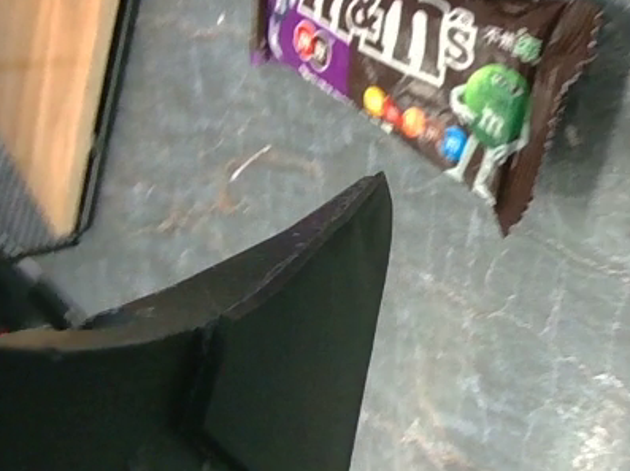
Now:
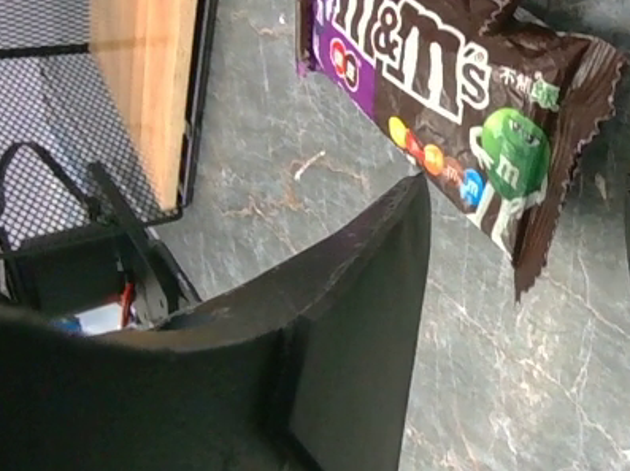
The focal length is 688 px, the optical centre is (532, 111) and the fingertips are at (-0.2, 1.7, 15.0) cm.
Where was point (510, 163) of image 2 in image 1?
[494, 114]
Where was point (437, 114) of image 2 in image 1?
[417, 79]
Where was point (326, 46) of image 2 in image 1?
[288, 32]
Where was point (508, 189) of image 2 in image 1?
[491, 139]
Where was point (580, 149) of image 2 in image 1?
[565, 90]
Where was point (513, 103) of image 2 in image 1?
[496, 60]
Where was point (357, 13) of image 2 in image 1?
out of view
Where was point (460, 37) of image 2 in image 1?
[444, 5]
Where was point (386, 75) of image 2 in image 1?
[363, 49]
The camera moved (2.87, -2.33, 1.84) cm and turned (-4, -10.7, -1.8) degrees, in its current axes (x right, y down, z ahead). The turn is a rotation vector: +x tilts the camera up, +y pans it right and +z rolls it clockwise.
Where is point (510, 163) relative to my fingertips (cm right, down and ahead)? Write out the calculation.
Same point in image 1: (494, 114)
Lens distortion: small
Corrected for the turn = (494, 114) rotated by (4, 10.7, 1.8) degrees = (624, 66)
Parallax in x = 624 - 510 = 114 px
Pixels from centre = 624 - 532 = 92 px
Depth = (focal length × move right - pixels from centre × move ahead) / parallax = (688 × 2.87 - 92 × 1.84) / 114 = (1974.56 - 169.28) / 114 = 1805.28 / 114 = 15.8 cm
Right of the camera = (x - centre x) × depth / focal length = (510 - 532) × 15.8 / 688 = -0.5 cm
Down from the camera = (y - centre y) × depth / focal length = (163 - 111) × 15.8 / 688 = 1.2 cm
Offset = (right, down, depth) - fingertips = (-0.5, 1.2, 15.8) - (-0.2, 1.7, 15.0) = (-0.3, -0.5, 0.8) cm
Between the fingers? maybe
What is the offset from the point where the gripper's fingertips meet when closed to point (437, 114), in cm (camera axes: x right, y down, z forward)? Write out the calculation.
Same point in image 1: (417, 79)
Lens distortion: small
Corrected for the turn = (417, 79) rotated by (4, 10.7, 1.8) degrees = (548, 30)
Parallax in x = 548 - 437 = 111 px
Pixels from centre = 548 - 532 = 16 px
Depth = (focal length × move right - pixels from centre × move ahead) / parallax = (688 × 2.87 - 16 × 1.84) / 111 = (1974.56 - 29.44) / 111 = 1945.12 / 111 = 17.5 cm
Right of the camera = (x - centre x) × depth / focal length = (437 - 532) × 17.5 / 688 = -2.4 cm
Down from the camera = (y - centre y) × depth / focal length = (114 - 111) × 17.5 / 688 = 0.1 cm
Offset = (right, down, depth) - fingertips = (-2.4, 0.1, 17.5) - (-0.2, 1.7, 15.0) = (-2.2, -1.6, 2.5) cm
Between the fingers? no
